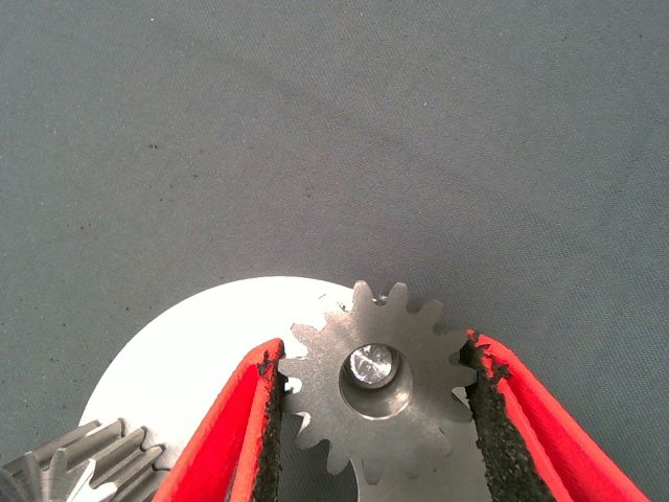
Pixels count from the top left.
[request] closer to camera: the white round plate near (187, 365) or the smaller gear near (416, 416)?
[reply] The smaller gear.
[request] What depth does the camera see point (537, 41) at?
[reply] 153 millimetres.
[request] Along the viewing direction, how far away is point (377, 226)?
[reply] 144 millimetres.
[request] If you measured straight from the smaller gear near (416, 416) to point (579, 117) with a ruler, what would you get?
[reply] 130 millimetres.
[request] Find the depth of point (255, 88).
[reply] 152 millimetres.
